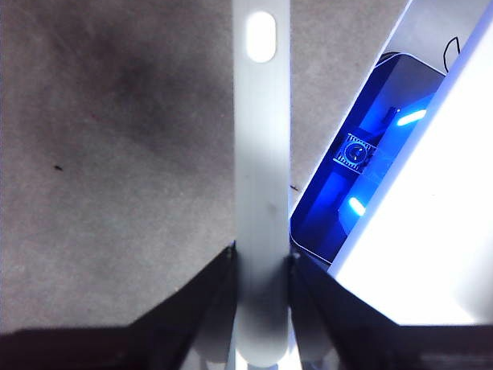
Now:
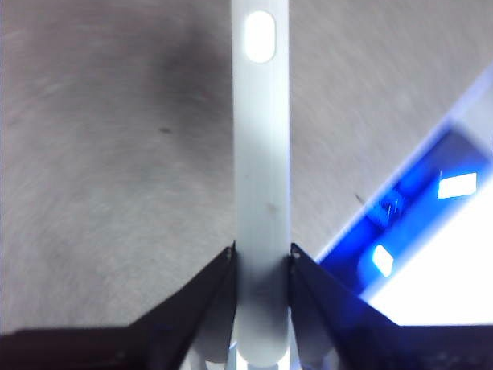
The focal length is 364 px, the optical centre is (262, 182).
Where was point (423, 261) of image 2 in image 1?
[373, 236]
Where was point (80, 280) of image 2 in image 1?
hidden
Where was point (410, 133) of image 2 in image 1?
[328, 104]
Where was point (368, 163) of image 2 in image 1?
[292, 147]
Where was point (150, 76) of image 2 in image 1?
[23, 109]
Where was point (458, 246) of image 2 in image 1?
[406, 211]
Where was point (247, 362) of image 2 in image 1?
moved
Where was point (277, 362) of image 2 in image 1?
moved
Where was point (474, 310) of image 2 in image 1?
[436, 272]
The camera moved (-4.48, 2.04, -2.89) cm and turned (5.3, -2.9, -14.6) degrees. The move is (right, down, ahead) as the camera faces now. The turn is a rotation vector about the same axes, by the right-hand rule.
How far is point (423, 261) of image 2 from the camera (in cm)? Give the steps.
Match in image 1: (373, 236)
Lens distortion: small
Corrected for the turn = (373, 236) rotated by (-5.3, 2.9, 14.6) degrees = (374, 302)
Shift in x = 374 - 423 = -49 px
Pixels from centre = 374 - 262 = 112 px
Depth = (focal length · move right - pixels from centre · move ahead) / shift = (364 · (-4.48) - 112 · (-2.89)) / (-49) = (-1630.72 - (-323.68)) / (-49) = -1307.04 / (-49) = 26.7 cm
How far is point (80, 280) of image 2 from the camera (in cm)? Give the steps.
Match in image 1: hidden, so can't triangulate
Depth by eye ≈ 28.9 cm
